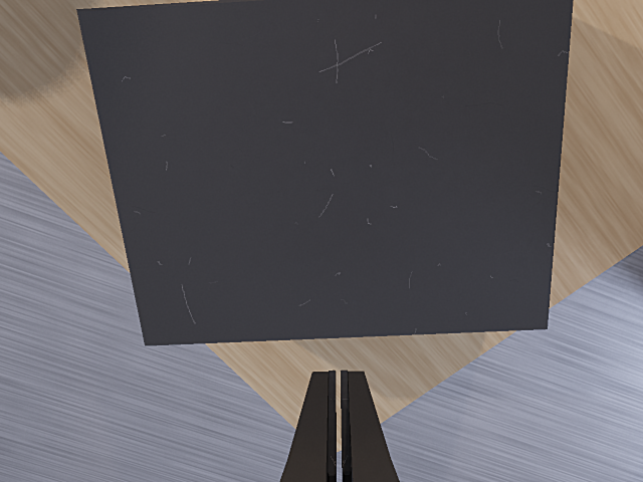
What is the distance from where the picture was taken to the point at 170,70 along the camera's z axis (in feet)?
0.575

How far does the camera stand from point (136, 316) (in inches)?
10.92

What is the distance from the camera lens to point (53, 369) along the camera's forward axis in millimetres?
290

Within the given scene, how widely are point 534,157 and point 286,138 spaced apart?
0.078 metres

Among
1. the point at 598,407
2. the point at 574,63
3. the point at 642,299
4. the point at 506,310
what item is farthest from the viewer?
the point at 598,407

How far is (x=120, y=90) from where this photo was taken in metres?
0.178

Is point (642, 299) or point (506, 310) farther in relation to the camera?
point (642, 299)

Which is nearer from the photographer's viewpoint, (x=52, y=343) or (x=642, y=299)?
(x=642, y=299)

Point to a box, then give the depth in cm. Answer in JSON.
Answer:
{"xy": [334, 164], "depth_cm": 18.3}

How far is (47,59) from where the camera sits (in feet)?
0.773

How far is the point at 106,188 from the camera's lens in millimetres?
254

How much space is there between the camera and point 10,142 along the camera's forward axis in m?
0.249

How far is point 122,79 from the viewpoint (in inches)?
6.97

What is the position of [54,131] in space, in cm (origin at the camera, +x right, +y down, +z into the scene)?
(-11.2, -4.6, 24.6)

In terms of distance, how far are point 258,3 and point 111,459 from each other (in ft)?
0.823

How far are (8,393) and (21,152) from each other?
128 millimetres

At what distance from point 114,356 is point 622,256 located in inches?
9.63

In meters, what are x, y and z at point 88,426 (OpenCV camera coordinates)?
(-0.120, 0.096, 0.301)
